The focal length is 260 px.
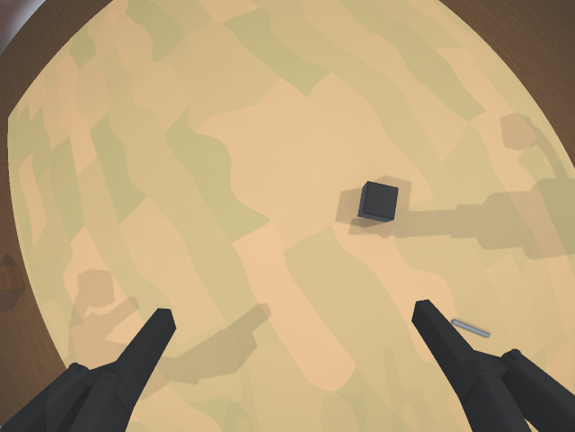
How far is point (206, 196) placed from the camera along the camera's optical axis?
23.1 cm

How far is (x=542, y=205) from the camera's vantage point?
7.63 inches

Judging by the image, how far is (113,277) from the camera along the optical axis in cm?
23.4

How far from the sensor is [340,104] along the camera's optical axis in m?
0.228

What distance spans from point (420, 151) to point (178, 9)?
1.208 feet

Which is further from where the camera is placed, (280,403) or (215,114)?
(215,114)

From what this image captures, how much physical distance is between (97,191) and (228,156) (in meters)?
0.168

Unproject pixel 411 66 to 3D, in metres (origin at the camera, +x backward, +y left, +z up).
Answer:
(-0.226, -0.131, 0.159)

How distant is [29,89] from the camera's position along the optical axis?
305mm

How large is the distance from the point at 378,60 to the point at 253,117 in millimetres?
145

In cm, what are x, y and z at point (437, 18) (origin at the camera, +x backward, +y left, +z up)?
(-23.0, -19.3, 25.3)

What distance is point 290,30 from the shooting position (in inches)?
9.62

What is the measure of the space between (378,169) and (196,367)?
9.93 inches

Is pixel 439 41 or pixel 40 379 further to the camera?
pixel 40 379

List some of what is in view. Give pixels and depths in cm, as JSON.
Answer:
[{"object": "cube", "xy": [378, 202], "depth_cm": 19.0}]

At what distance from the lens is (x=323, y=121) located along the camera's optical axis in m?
0.228

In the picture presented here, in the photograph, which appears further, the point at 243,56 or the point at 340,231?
the point at 243,56

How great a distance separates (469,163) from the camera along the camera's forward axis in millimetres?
209
